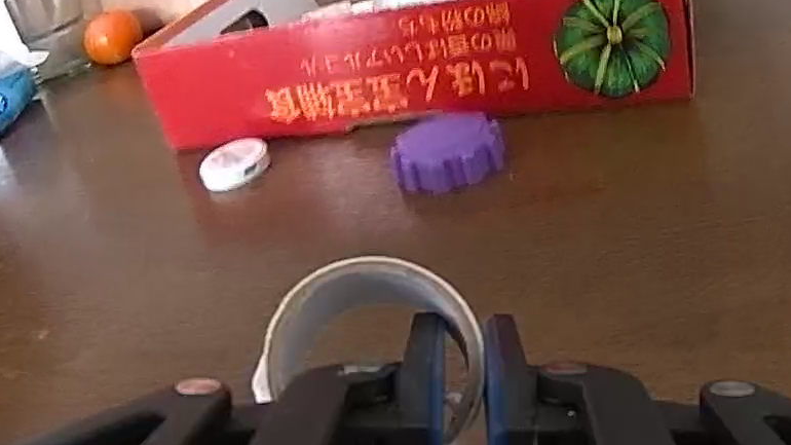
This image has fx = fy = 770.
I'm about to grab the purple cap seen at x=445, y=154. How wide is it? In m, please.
0.053 meters.
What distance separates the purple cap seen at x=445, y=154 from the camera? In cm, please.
35.1 centimeters.
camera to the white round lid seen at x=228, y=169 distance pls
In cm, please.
40.4 centimeters.
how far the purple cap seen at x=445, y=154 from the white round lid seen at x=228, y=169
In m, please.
0.131 meters.
